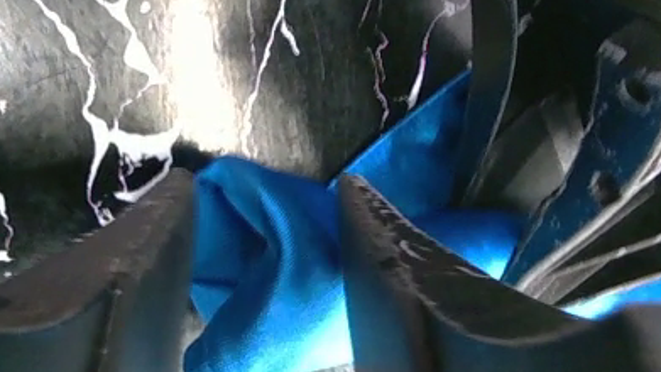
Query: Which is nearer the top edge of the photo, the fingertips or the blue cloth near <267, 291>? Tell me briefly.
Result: The fingertips are closer to the top edge than the blue cloth near <267, 291>.
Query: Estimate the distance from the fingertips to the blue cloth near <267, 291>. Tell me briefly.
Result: About 2.5 centimetres.
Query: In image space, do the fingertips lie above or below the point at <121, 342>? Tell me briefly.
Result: The fingertips appear above the point at <121, 342> in the camera image.
